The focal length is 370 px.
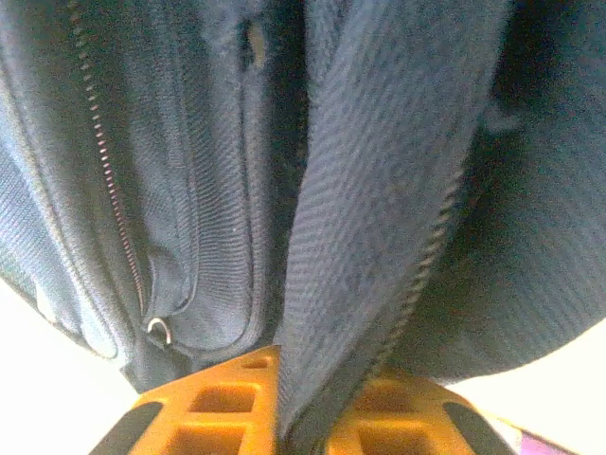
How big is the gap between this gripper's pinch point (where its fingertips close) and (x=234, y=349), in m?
0.036

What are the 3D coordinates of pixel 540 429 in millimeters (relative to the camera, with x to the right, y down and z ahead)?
(101, 88, 158)

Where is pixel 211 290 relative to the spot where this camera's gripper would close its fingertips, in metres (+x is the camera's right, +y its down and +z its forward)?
(-0.029, -0.017, 0.017)

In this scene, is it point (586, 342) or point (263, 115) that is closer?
point (263, 115)

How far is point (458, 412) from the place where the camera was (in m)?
0.061

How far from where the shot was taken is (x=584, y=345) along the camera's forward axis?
123 millimetres

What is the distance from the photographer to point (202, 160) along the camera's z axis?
89 millimetres

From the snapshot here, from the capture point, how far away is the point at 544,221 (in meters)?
0.058

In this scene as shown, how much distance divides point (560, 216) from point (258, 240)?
63 mm

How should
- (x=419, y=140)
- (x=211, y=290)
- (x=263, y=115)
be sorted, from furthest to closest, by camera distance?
(x=211, y=290) > (x=263, y=115) > (x=419, y=140)

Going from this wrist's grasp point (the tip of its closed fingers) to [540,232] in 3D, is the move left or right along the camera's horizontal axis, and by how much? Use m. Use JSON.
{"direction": "right", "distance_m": 0.037}

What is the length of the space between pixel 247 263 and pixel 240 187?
0.073 ft

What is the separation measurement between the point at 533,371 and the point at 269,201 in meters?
0.126

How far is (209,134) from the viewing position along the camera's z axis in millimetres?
84

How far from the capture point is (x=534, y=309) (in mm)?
63

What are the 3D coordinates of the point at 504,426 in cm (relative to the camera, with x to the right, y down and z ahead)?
(9.2, 9.2, 16.9)

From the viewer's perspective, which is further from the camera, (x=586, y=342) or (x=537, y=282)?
(x=586, y=342)

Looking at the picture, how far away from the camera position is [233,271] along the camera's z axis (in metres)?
0.102

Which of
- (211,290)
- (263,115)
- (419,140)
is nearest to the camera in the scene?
(419,140)

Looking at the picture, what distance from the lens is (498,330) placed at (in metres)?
0.068

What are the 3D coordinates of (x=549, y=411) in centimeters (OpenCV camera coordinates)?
(9.9, 7.5, 14.9)

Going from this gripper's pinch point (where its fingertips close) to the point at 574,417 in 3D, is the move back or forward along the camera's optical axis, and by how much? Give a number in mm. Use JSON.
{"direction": "forward", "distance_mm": 50}

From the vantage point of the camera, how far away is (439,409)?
62 mm

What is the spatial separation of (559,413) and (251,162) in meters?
0.158
